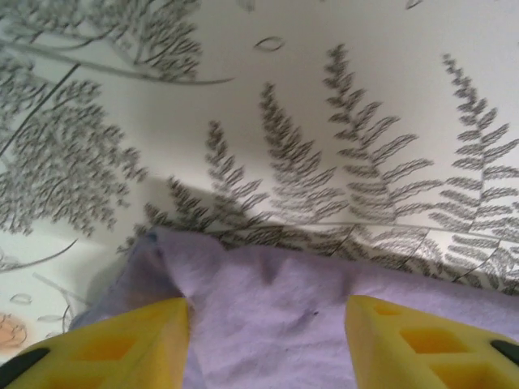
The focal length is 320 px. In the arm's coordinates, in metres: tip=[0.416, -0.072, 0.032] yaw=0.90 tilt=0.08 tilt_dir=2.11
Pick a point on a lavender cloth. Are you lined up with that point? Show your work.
Lavender cloth: at (268, 304)
Where the gripper would land: (267, 304)
Gap right in the picture: about -0.001 m
Gap up in the picture: about -0.001 m
Picture right, in the arm's axes = (cos(yaw), sin(yaw)) = (cos(0.90), sin(0.90)) = (0.622, 0.783)
Picture up, in the arm's axes = (-sin(yaw), cos(yaw)) = (-0.783, 0.622)
Move = gap right * picture right + gap up * picture up = -0.001 * (0.622, 0.783) + (-0.001) * (-0.783, 0.622) = (0.000, -0.001) m
Goal = tip + move = (0.416, -0.072) + (0.000, -0.001) = (0.416, -0.073) m
Distance to move = sqrt(0.000^2 + (-0.001)^2) = 0.001 m
Lined up (within 0.02 m)? 0.001 < 0.02, so yes
